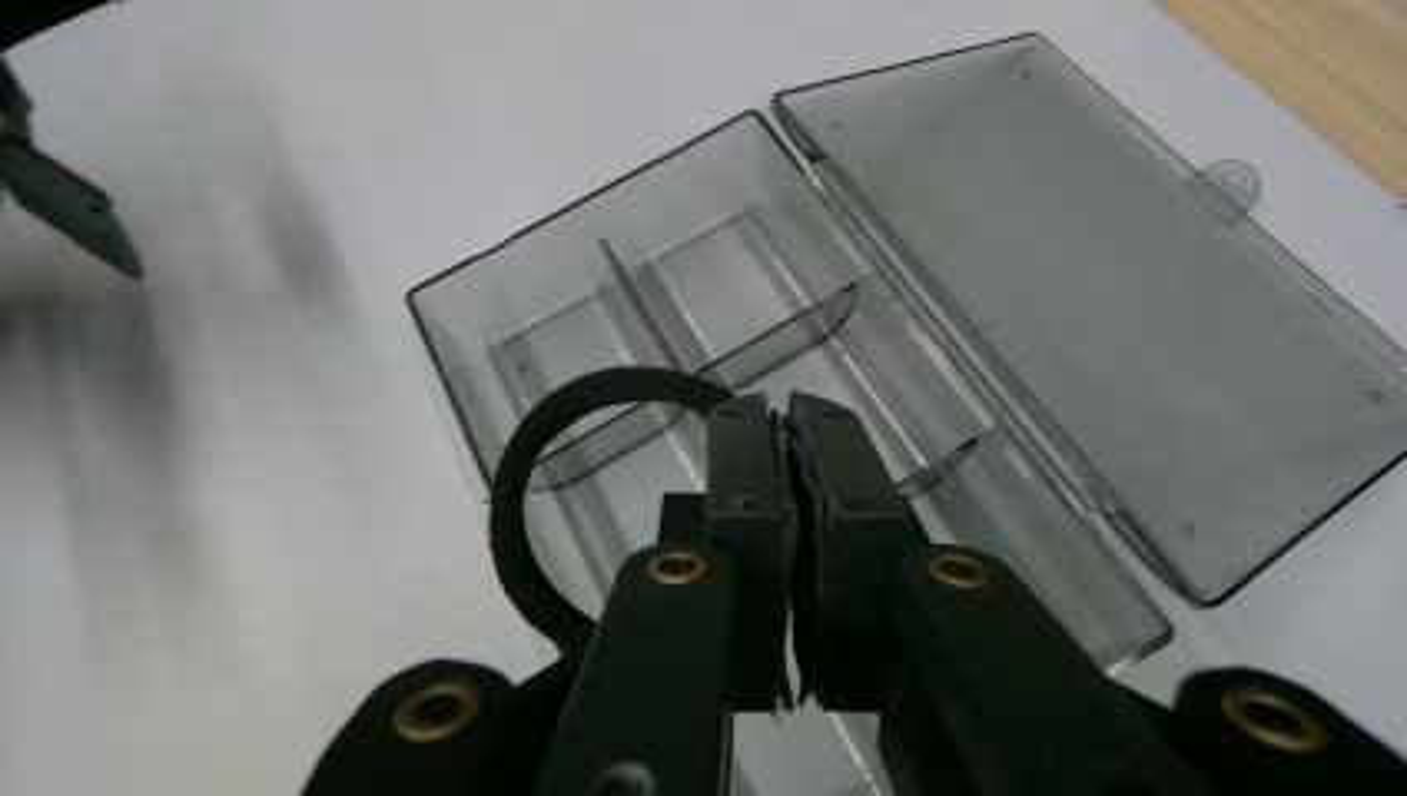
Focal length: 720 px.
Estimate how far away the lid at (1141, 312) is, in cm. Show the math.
Physical span ≈ 19.9 cm
Edge pixels: (936, 61), (1314, 523)
Apparent span = sqrt((1314 - 936)^2 + (523 - 61)^2) = 597 px
Depth = focal length * physical span / apparent span = 720 * 19.9 / 597 = 24.0 cm
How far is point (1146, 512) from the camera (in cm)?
20.7
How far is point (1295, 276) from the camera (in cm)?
22.7
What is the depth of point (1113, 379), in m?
0.22
